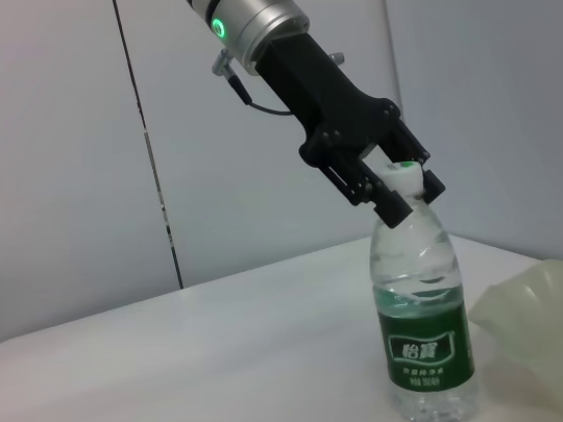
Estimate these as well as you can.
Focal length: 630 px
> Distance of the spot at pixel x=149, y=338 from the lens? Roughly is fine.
Roughly 0.69 m.
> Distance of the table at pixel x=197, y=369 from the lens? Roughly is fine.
Roughly 0.59 m.
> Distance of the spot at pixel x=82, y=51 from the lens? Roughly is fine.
Roughly 0.78 m.
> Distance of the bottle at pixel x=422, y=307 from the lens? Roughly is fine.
Roughly 0.42 m.
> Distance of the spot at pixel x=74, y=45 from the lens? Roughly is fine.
Roughly 0.77 m.
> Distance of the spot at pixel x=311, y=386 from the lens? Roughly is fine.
Roughly 0.52 m.
